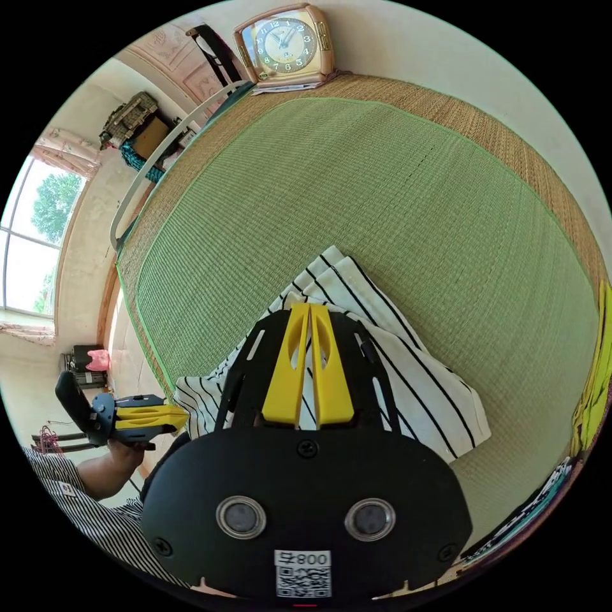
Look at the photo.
- point (183, 381) camera range: 20 cm
- shirt pixel: (421, 382)
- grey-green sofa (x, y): Not in view
- point (273, 396) vs the mat seen at (382, 192) nearer: Point (273, 396)
- point (369, 296) distance from viewpoint: 17 cm
